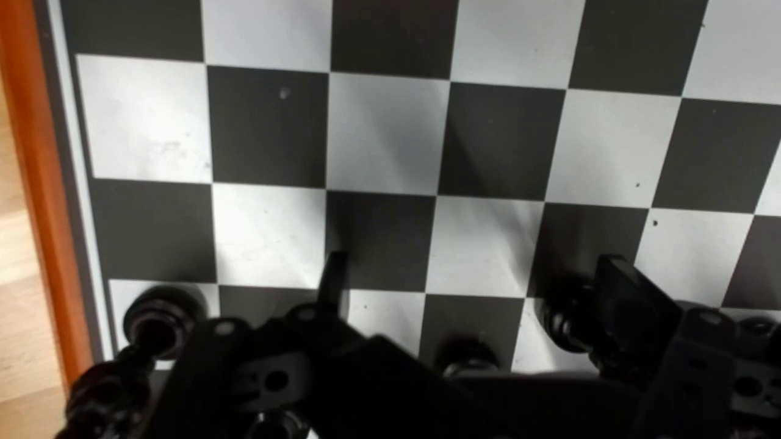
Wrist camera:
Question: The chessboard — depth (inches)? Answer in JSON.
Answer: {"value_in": 6.2}

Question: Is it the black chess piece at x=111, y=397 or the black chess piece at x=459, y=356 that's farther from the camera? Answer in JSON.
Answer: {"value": "black chess piece at x=459, y=356"}

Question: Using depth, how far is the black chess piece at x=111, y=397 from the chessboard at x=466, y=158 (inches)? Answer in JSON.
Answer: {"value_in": 5.2}

